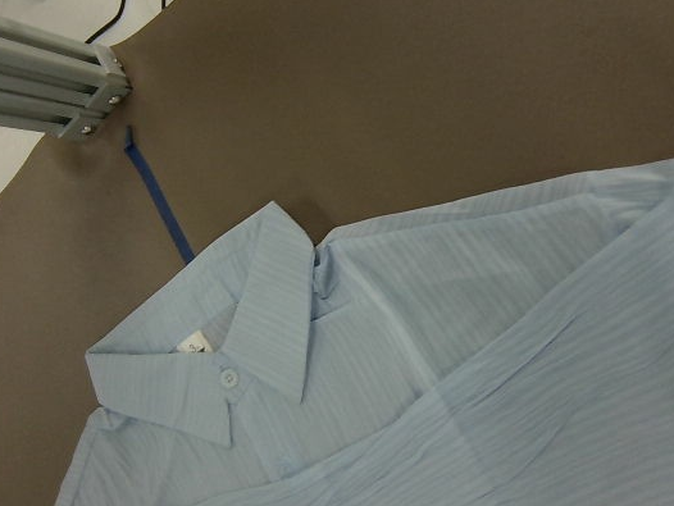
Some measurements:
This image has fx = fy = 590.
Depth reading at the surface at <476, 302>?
312 mm

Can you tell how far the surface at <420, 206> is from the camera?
327 mm

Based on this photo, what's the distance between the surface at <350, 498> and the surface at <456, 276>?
149 mm

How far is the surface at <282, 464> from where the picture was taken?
376 mm

